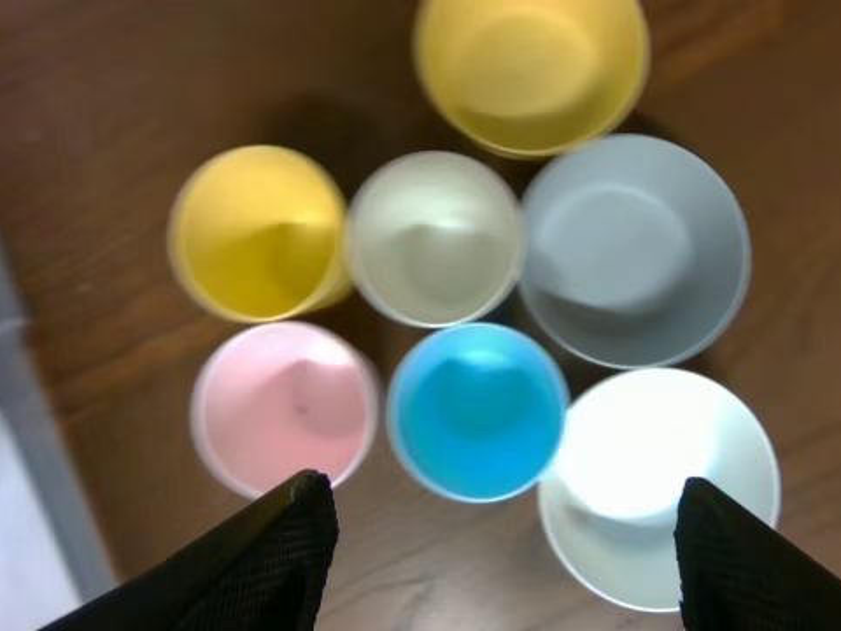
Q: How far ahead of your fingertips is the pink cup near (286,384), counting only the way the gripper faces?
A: The pink cup near (286,384): 20.2 cm.
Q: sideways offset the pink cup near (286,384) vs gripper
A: 12.1 cm to the left to line up with the pink cup near (286,384).
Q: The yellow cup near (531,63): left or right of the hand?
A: I'd say right.
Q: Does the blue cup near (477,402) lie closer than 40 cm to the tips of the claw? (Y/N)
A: Y
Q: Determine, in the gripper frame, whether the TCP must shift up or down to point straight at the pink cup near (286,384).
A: In the end effector's frame, pointing straight at the pink cup near (286,384) requires the gripper to move down.
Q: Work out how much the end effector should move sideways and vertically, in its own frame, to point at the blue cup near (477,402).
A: To line the gripper up with the blue cup near (477,402) in its own frame, it should move 1.3 cm to the left and 11.0 cm down.
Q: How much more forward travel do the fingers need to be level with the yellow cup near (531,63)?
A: Something like 30.1 cm.
